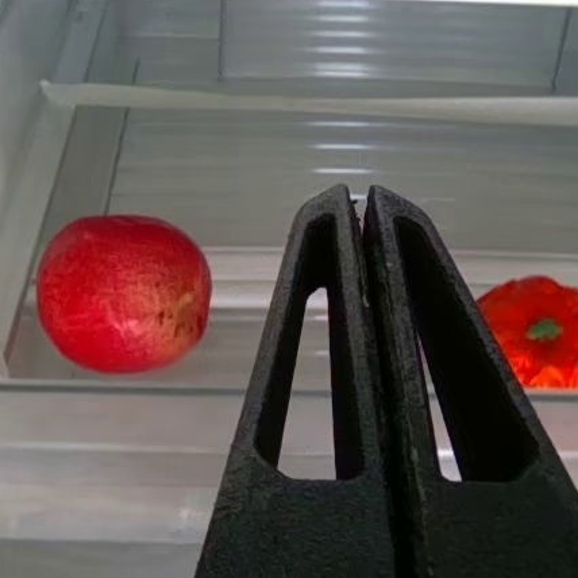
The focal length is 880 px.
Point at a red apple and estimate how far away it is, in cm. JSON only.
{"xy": [123, 276], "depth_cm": 43.0}
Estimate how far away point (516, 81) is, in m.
0.589
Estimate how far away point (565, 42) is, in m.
0.571
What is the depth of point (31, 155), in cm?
50.7
